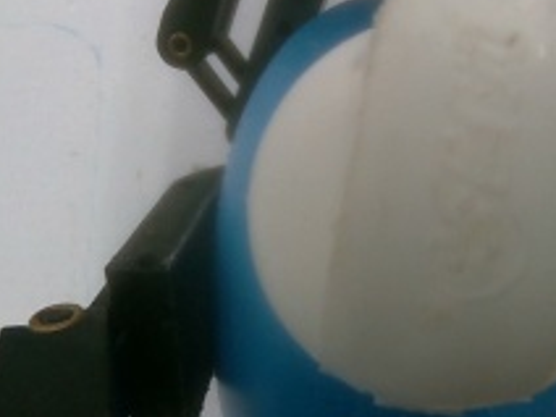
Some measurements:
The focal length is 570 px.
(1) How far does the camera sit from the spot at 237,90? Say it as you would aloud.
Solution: One hundred twenty-five millimetres
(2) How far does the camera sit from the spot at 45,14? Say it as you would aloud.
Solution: Three hundred forty-one millimetres
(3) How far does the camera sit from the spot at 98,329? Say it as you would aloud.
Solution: Seventy-one millimetres
